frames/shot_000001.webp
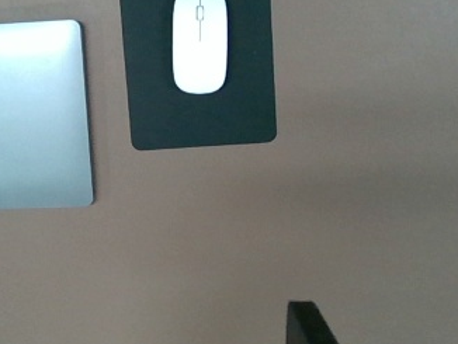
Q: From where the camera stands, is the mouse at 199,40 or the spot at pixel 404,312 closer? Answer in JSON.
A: {"value": "mouse at 199,40"}
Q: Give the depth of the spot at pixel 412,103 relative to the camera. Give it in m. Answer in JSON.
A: {"value_m": 0.628}
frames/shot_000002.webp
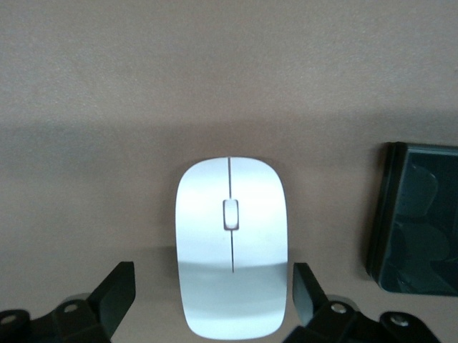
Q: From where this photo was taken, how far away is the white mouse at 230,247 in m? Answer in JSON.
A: {"value_m": 0.136}
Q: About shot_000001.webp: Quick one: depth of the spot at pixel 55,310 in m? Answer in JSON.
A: {"value_m": 0.654}
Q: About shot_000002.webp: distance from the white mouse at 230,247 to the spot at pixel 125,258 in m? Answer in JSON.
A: {"value_m": 0.070}
